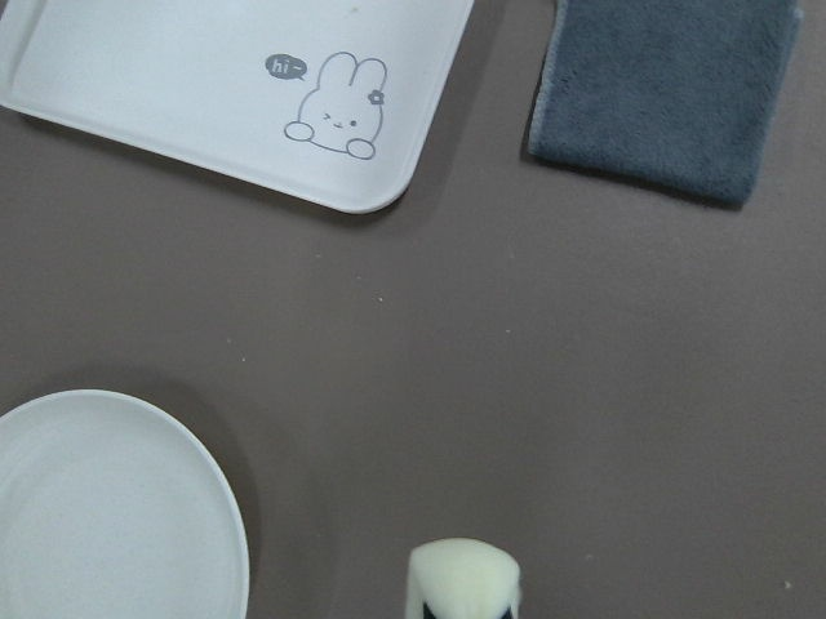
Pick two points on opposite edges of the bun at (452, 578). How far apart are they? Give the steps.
Physical size: about 3.1 cm
Endpoints: (407, 578), (519, 578)
Apparent size = 519 - 407 = 112 px
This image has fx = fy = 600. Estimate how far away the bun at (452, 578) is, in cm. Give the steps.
Depth = focal length * physical size / apparent size = 600 * 3.1 / 112 = 16.6 cm
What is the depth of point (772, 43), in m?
0.320
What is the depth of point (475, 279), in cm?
33.7
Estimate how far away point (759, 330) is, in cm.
31.0
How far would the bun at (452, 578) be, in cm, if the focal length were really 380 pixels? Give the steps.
Depth = focal length * physical size / apparent size = 380 * 3.1 / 112 = 10.5 cm
